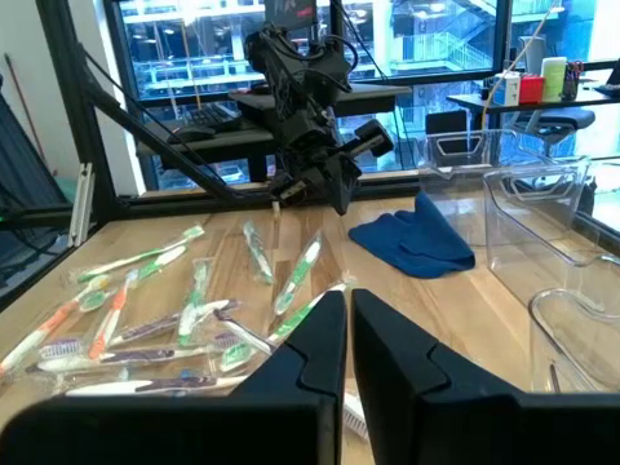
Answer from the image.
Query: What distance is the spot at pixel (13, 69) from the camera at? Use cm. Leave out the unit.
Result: 284.2
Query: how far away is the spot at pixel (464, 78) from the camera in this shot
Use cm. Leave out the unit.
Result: 354.5
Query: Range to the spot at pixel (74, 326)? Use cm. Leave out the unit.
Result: 43.1
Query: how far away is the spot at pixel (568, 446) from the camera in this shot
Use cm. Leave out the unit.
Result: 3.5
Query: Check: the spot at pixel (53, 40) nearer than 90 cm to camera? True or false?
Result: true
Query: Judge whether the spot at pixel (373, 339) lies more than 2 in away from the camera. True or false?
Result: true
